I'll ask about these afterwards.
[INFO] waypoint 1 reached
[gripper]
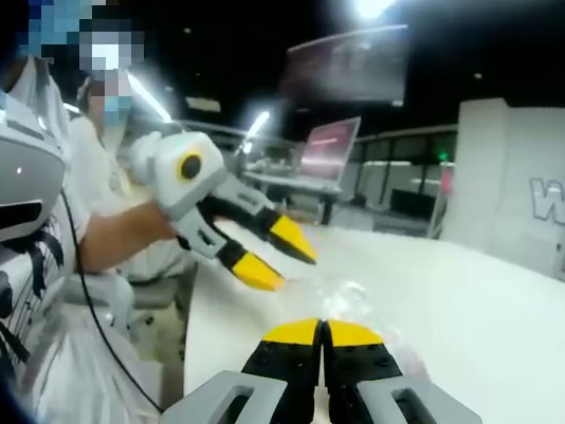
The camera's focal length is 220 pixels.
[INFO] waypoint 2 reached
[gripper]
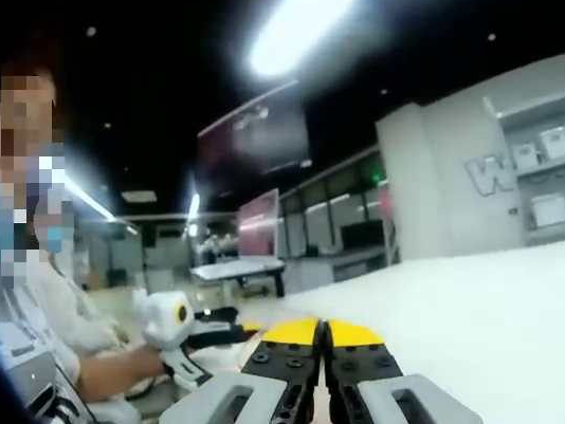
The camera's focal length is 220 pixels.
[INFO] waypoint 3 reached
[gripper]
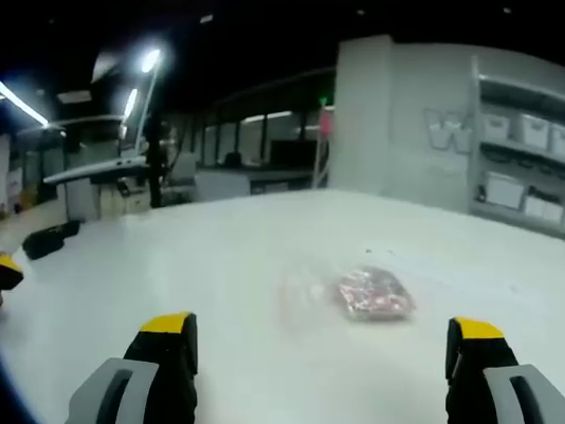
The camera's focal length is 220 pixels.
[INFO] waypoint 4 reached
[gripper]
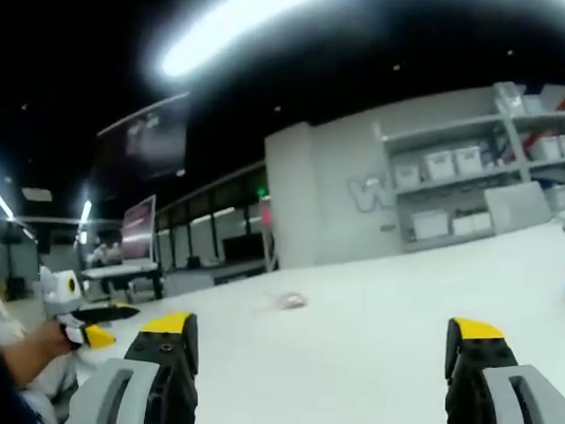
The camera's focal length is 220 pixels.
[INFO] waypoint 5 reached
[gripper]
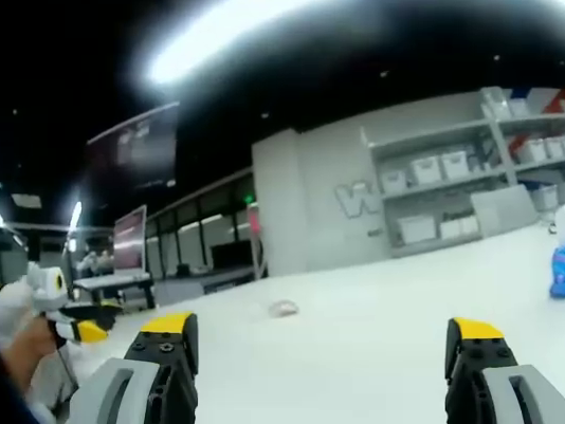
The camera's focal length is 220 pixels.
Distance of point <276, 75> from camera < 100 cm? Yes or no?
no

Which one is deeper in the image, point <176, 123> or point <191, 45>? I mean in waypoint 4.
point <191, 45>

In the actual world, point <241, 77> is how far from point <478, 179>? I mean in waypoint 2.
308.8 cm

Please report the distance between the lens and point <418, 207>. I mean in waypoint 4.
232.6 cm

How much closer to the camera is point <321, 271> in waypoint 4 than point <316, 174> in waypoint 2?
382.5 cm

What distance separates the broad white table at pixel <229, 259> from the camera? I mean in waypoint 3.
29.5 cm

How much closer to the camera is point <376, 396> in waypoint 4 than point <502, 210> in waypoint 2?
148.3 cm

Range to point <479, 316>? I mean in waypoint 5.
19.3 cm

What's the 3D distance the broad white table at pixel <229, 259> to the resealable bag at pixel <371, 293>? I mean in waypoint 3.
18.9 cm

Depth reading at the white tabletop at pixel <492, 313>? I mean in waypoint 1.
19.5 cm

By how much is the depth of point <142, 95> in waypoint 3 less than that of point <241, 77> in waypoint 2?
180.2 cm

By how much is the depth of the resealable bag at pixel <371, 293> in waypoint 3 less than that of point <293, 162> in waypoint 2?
52.8 cm

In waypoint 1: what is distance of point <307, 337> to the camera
8.7 cm

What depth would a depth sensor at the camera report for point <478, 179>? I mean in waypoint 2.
193.0 cm

